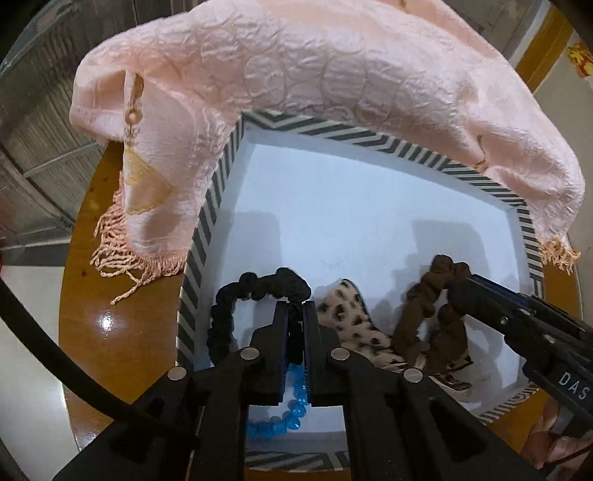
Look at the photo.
### Quick one: depth of the striped box at [207, 217]?
about 5.0 in

### Distance between pixel [498, 209] and the striped box at [207, 217] please
about 12.3 in

### What distance separates the black scrunchie at [237, 296] from the camera?
about 5.4 in

### Which is farther away in this picture, pixel [262, 74] or pixel [143, 90]?
pixel [262, 74]

### From this vantage point, how far off is the leopard-print scrunchie at [347, 316]?
about 5.2 in

### Okay, how far behind pixel [122, 110] does pixel [196, 131] sit?
about 1.7 in

